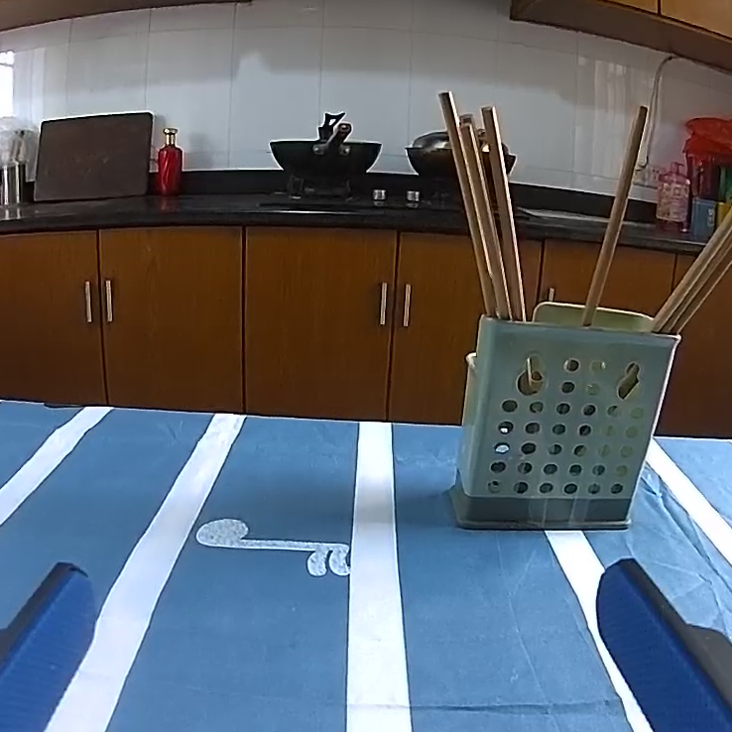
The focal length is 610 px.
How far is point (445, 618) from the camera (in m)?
0.310
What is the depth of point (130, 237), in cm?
142.7
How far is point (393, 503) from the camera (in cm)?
42.7
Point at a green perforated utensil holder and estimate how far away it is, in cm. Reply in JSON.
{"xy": [561, 401], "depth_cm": 36.5}
